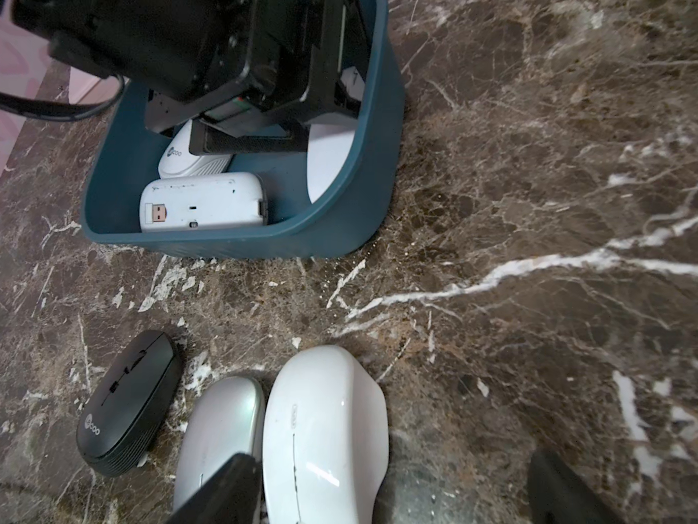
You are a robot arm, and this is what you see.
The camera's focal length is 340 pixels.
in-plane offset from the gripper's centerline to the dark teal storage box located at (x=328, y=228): left 3.2 cm, up 3.0 cm
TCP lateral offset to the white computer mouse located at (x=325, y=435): left 3.1 cm
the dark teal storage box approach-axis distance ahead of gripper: 10.9 cm
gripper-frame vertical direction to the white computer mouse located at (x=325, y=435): down
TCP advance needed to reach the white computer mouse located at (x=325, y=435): 5.5 cm
